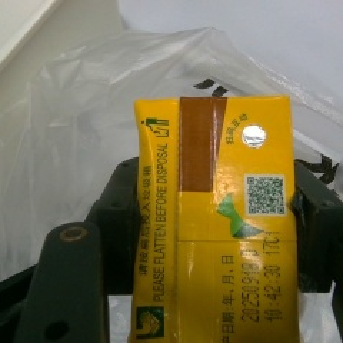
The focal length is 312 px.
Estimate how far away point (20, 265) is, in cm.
18.6
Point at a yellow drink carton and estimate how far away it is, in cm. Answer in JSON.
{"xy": [216, 214], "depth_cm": 8.1}
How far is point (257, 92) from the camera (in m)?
0.157
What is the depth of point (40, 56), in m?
0.156
